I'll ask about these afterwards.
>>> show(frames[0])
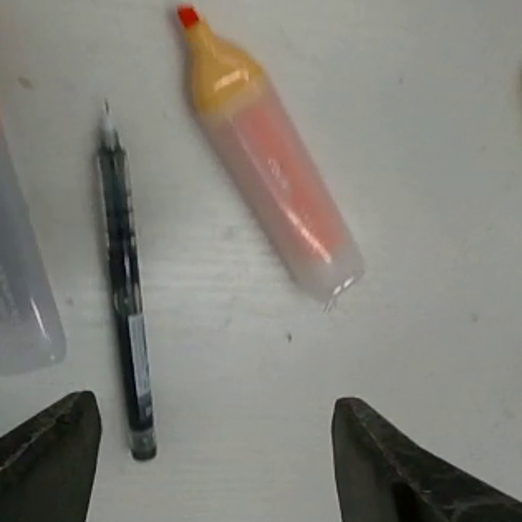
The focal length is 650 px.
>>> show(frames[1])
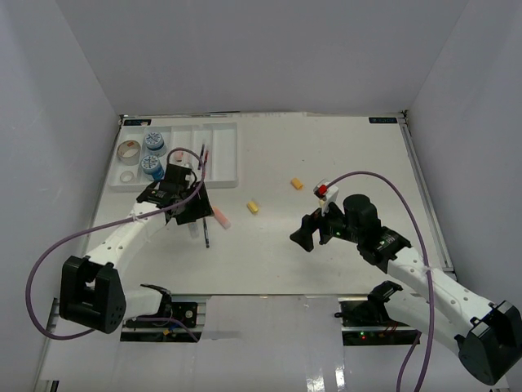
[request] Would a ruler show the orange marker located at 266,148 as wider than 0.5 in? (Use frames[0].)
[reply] Yes
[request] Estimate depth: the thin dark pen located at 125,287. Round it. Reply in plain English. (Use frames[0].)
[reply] Roughly 8 in.
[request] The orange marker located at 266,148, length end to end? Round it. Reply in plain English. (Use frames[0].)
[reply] I make the orange marker located at 266,148 about 4 in.
